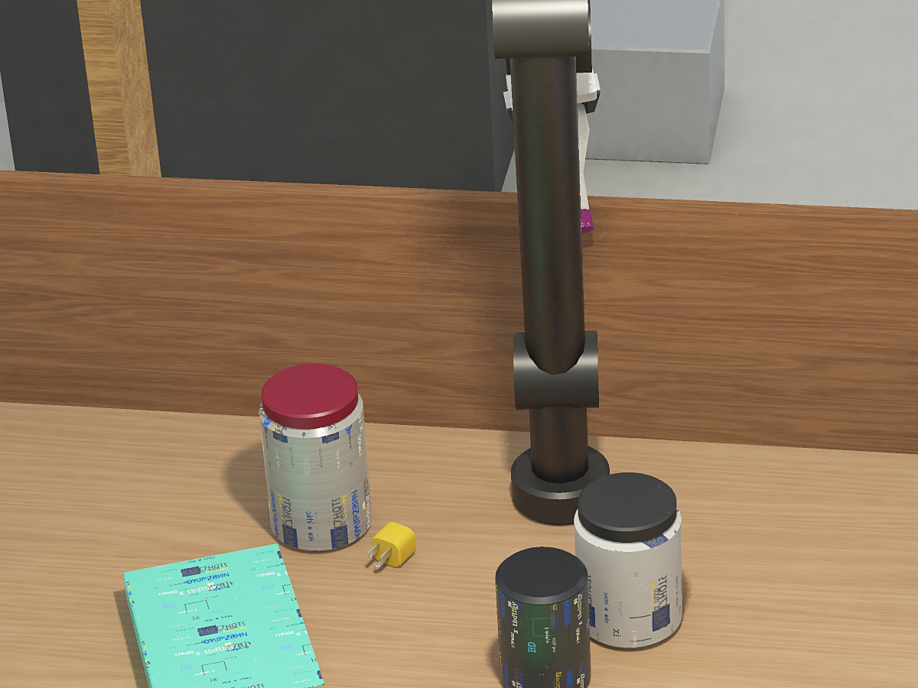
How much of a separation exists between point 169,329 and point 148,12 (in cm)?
176.5

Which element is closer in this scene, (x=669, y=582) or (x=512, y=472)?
(x=669, y=582)

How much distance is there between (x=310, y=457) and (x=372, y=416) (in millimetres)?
432

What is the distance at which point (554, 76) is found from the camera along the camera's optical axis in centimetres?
226.0

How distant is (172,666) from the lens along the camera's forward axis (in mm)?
2393

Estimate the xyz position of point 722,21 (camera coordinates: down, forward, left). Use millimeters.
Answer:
(-537, 4871, -438)

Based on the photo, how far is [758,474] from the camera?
262.5 cm

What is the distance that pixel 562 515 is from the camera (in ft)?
8.42

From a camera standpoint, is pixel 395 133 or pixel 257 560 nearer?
pixel 257 560

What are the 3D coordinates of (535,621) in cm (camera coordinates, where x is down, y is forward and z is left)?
(22.0, 232.3, -6.0)

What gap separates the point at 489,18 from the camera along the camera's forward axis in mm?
4527

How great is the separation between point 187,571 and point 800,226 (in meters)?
0.67

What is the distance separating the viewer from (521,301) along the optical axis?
2822 mm

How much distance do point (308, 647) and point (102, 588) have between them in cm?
22.8

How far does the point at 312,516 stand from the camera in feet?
8.31

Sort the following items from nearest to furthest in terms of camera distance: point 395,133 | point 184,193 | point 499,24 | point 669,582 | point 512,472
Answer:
point 499,24
point 669,582
point 512,472
point 184,193
point 395,133

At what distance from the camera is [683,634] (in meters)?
2.44
